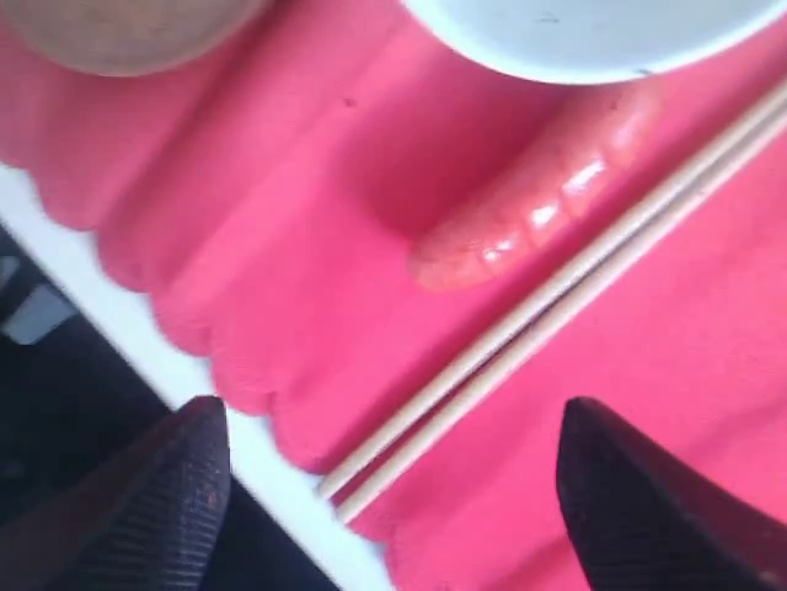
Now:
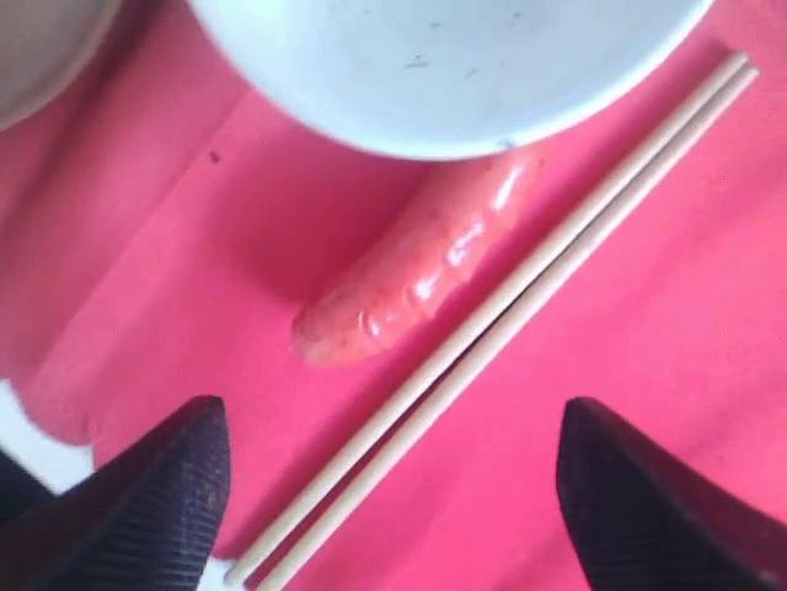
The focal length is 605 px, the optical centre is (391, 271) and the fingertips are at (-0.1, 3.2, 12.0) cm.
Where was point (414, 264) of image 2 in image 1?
[531, 195]
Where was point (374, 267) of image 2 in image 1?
[491, 198]
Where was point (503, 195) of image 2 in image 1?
[623, 136]
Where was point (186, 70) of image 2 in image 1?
[342, 18]
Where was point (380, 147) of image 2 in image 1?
[516, 73]
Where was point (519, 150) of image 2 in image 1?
[649, 87]
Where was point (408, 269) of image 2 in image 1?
[526, 199]
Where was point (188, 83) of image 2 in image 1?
[342, 29]
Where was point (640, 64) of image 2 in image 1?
[768, 10]
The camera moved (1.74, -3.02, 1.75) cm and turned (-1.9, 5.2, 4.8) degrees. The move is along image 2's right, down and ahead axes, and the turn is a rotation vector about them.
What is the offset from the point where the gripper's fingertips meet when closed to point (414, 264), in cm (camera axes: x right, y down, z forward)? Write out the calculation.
In image 1: (531, 195)
Lens distortion: small
With the camera's turn undone = (531, 195) rotated by (1.9, -5.2, -4.8) degrees = (467, 167)
Disparity in y = 167 - 264 = -97 px
Pixels from centre = 167 - 271 = -104 px
Depth = (focal length * move down - pixels from centre * move ahead) / disparity = (605 * (-3.02) - (-104) * 1.75) / (-97) = (-1827.1 - (-182)) / (-97) = -1645.1 / (-97) = 17.0 cm
Right of the camera = (x - centre x) * depth / focal length = (414 - 391) * 17.0 / 605 = 0.6 cm
Down from the camera = (y - centre y) * depth / focal length = (264 - 271) * 17.0 / 605 = -0.2 cm
Offset = (right, down, depth) - fingertips = (0.6, -0.2, 17.0) - (-0.1, 3.2, 12.0) = (0.7, -3.4, 5.0) cm
Between the fingers? no
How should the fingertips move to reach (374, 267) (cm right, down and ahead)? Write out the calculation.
In image 1: (491, 198)
Lens distortion: small
With the camera's turn undone = (491, 198) rotated by (1.9, -5.2, -4.8) degrees = (428, 173)
Disparity in y = 173 - 267 = -94 px
Pixels from centre = 173 - 271 = -98 px
Depth = (focal length * move down - pixels from centre * move ahead) / disparity = (605 * (-3.02) - (-98) * 1.75) / (-94) = (-1827.1 - (-171.5)) / (-94) = -1655.6 / (-94) = 17.6 cm
Right of the camera = (x - centre x) * depth / focal length = (374 - 391) * 17.6 / 605 = -0.5 cm
Down from the camera = (y - centre y) * depth / focal length = (267 - 271) * 17.6 / 605 = -0.1 cm
Offset = (right, down, depth) - fingertips = (-0.5, -0.1, 17.6) - (-0.1, 3.2, 12.0) = (-0.4, -3.3, 5.6) cm
Between the fingers? no
